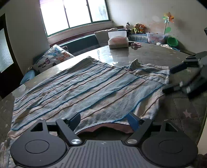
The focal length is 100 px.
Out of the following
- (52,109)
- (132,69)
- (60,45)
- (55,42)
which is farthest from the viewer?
(55,42)

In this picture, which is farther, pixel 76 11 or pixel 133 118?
pixel 76 11

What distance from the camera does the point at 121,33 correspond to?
520 mm

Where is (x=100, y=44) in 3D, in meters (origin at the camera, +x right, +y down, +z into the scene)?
(-0.075, -0.940, 1.819)

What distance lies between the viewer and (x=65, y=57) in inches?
54.13

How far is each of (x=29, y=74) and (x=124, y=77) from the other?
1.37 meters

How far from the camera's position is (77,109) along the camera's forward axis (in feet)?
0.66

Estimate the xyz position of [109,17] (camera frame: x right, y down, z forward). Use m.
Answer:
(0.167, -2.308, 2.393)

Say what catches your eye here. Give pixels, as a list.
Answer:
- hair tie (135,44)

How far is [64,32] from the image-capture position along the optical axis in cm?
197.0

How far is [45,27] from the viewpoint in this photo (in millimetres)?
1724

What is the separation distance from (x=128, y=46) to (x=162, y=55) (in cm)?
22.8

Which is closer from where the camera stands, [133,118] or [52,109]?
[133,118]

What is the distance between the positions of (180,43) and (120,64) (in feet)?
5.66

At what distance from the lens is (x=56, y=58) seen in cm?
131.0

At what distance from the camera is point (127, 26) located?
2.00 metres

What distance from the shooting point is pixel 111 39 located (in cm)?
53.7

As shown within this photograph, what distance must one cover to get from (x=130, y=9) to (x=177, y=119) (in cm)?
263.9
